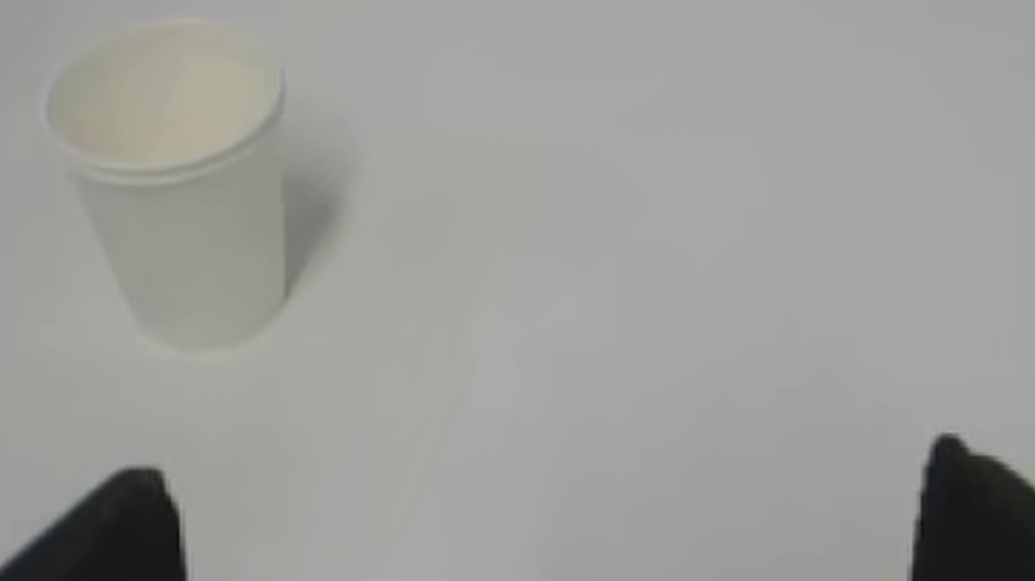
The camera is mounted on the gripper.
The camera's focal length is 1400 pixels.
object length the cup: 10 cm
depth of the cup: 46 cm
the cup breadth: 6 cm
